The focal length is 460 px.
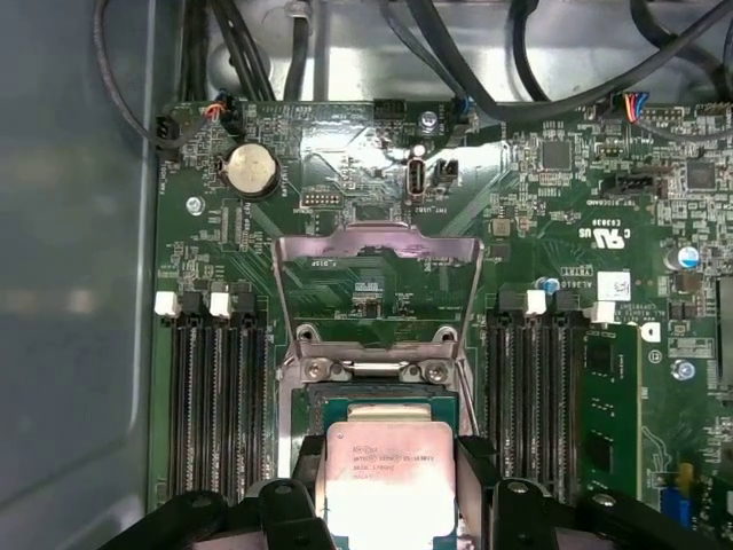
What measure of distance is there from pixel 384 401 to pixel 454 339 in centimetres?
3.9

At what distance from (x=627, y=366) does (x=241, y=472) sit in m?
0.15

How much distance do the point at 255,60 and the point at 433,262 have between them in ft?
0.39

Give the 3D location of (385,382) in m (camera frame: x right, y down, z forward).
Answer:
(0.008, 0.037, 0.167)

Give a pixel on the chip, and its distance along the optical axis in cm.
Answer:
(386, 487), 15.3 cm

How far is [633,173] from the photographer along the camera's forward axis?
18.0cm

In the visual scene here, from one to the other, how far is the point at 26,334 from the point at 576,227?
18.9 centimetres

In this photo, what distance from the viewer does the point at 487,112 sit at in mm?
168

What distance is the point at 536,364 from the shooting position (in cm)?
17.6

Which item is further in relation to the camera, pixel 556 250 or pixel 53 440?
pixel 556 250

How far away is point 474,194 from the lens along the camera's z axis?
0.18m

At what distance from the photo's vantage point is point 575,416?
6.75 inches

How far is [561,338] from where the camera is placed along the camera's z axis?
0.575 feet

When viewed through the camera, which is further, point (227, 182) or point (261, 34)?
point (261, 34)

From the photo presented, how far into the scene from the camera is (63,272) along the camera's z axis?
13.5 cm

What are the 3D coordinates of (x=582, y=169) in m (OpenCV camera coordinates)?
(0.088, -0.045, 0.182)

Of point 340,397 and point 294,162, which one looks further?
point 294,162

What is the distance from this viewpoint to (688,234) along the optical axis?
7.08 inches
